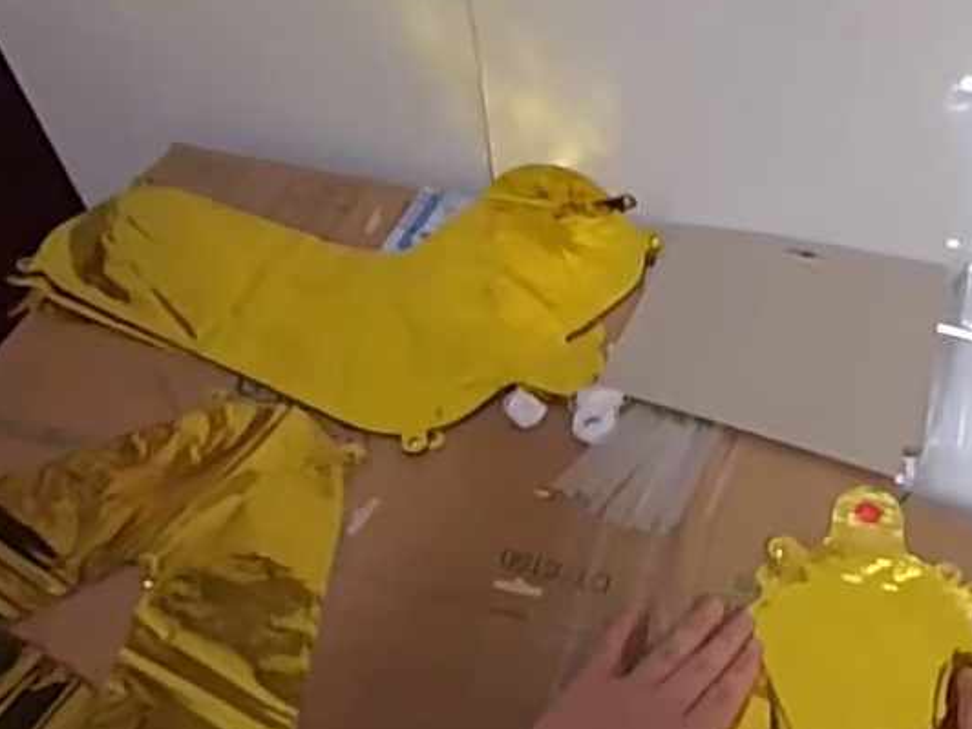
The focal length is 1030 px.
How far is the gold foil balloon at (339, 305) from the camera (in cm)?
73.3
